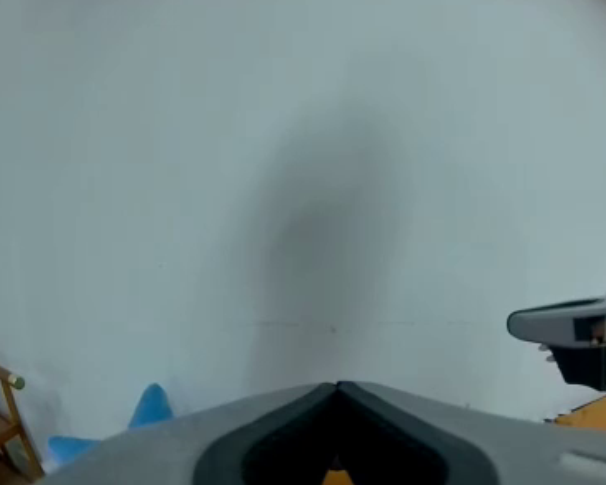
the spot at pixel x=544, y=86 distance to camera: 41.7cm.
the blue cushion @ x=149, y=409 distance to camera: 33.8cm.
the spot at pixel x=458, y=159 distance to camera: 43.2cm.
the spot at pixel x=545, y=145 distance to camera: 41.5cm.
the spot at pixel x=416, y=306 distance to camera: 43.3cm.
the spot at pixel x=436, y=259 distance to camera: 43.2cm.
